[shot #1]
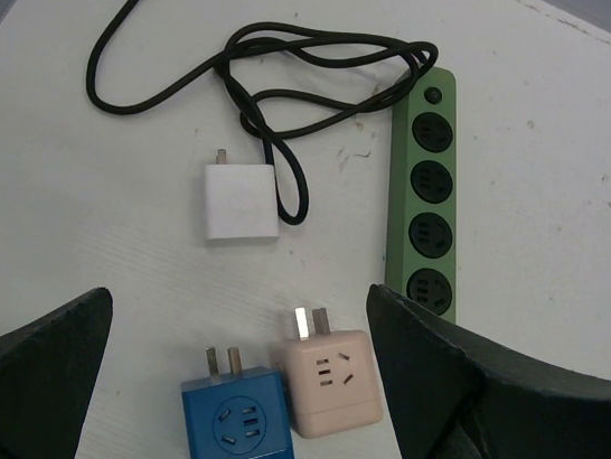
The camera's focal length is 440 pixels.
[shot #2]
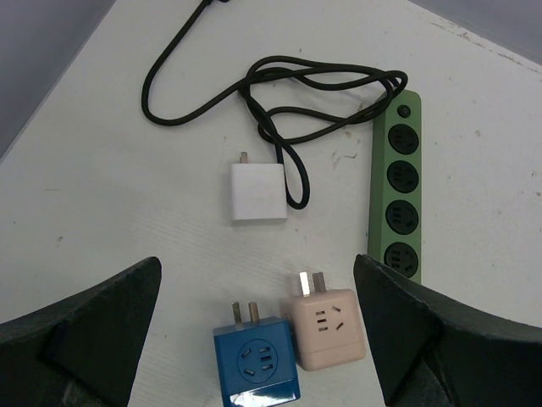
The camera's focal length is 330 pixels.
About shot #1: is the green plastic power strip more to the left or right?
Right.
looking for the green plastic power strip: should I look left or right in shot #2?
Right.
